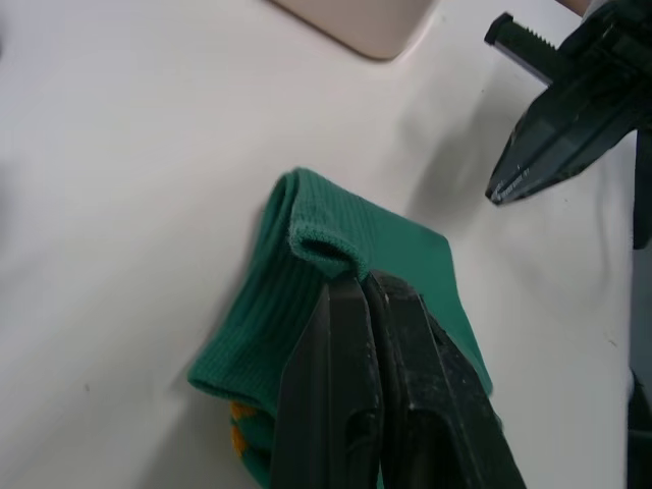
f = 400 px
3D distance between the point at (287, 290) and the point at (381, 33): 20.6 centimeters.
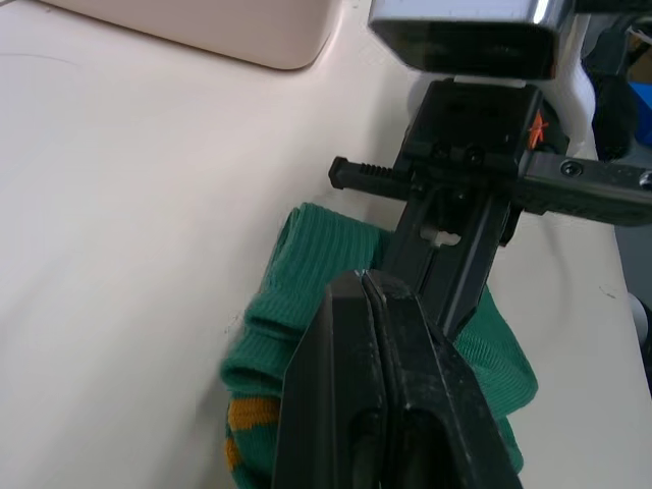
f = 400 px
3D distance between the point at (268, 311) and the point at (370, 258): 4.1 centimeters.
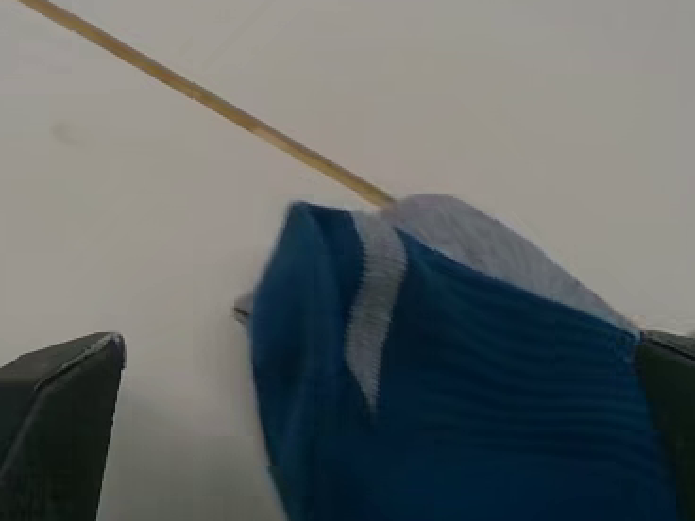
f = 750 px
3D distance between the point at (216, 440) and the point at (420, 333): 4.3 centimeters.
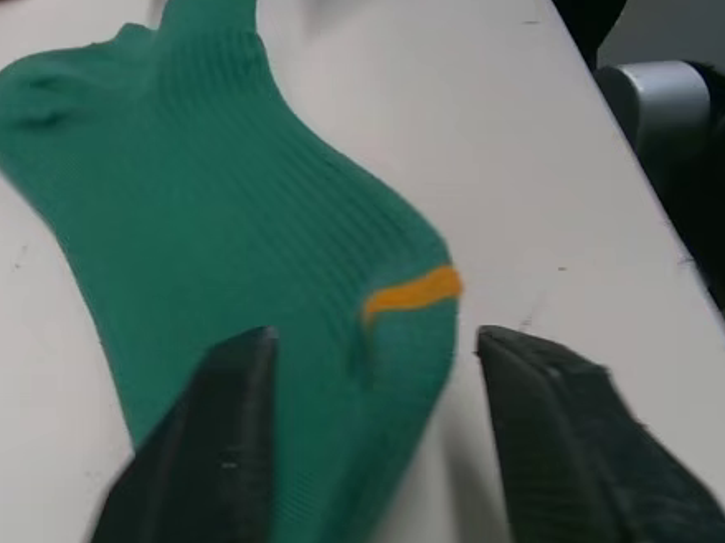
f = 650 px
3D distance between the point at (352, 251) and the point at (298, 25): 14.6 centimeters.
